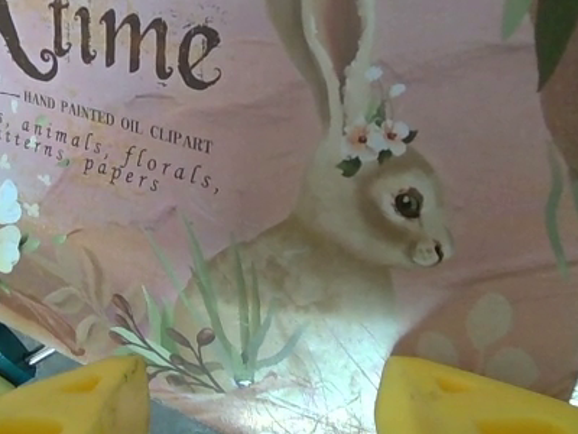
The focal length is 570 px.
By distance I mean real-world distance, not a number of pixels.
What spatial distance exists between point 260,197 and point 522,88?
1.62 inches

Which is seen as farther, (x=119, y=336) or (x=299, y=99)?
(x=119, y=336)

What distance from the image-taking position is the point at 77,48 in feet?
0.318

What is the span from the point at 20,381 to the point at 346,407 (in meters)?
0.095

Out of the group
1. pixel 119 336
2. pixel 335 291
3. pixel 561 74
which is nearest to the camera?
pixel 561 74

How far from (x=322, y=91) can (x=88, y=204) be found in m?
0.054

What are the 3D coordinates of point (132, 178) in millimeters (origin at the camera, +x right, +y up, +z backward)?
(-28, 7, -101)

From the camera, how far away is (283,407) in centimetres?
10.3

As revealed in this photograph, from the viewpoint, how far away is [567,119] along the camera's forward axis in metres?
0.070

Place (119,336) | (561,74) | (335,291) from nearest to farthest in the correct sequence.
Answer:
(561,74), (335,291), (119,336)

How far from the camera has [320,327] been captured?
0.094 m

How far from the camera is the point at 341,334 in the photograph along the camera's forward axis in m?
0.093

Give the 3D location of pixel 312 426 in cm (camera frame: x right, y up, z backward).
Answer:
(0.4, -3.6, -10.2)

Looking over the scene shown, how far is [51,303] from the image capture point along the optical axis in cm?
12.3

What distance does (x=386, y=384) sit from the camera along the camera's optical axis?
94mm

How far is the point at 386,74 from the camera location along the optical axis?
0.076 m

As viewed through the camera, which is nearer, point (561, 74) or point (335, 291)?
point (561, 74)

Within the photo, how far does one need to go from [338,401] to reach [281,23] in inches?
2.43

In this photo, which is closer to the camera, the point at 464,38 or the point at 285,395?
the point at 464,38

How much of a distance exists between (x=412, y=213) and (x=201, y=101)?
0.037 m

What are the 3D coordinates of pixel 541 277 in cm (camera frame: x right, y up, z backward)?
(3.4, -0.8, -7.8)

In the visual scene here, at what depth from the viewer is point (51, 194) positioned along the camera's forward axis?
0.112 m
